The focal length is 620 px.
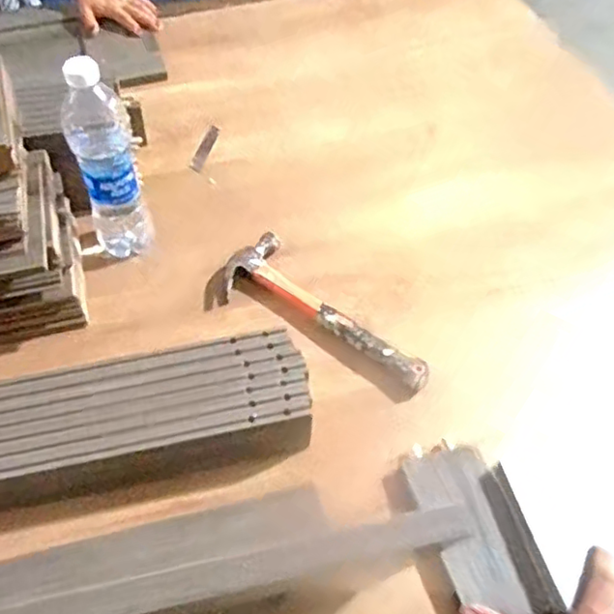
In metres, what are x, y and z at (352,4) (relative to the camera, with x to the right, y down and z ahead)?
(0.072, -0.518, 1.160)

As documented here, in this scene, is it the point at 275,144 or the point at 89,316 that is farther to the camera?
the point at 275,144

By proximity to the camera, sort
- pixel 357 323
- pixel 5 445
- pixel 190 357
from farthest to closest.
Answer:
pixel 357 323 > pixel 190 357 > pixel 5 445

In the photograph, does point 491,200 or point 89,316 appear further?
point 491,200

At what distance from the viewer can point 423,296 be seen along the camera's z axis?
76.2 centimetres

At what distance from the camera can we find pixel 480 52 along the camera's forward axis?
1.066m

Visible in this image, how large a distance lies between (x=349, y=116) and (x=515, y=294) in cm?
39.4

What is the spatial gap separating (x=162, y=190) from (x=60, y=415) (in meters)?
0.401

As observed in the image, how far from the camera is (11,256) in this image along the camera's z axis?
58.4 centimetres

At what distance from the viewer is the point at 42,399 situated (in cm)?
54.1

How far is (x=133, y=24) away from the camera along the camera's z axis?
3.517 feet

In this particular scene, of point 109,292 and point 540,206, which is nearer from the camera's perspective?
point 109,292

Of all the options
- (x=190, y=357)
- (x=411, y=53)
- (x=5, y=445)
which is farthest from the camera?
(x=411, y=53)

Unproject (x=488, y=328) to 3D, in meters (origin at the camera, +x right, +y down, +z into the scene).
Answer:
(0.200, 0.027, 0.720)

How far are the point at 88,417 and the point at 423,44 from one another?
84.7 centimetres

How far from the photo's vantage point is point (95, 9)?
1.050 metres

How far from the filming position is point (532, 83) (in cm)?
100.5

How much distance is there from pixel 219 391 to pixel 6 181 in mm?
278

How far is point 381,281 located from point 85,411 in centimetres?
39.1

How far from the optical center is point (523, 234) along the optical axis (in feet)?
2.656

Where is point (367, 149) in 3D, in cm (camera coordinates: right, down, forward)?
(8.2, -22.1, 93.4)

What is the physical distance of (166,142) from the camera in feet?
2.955

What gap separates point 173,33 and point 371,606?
100.0 centimetres
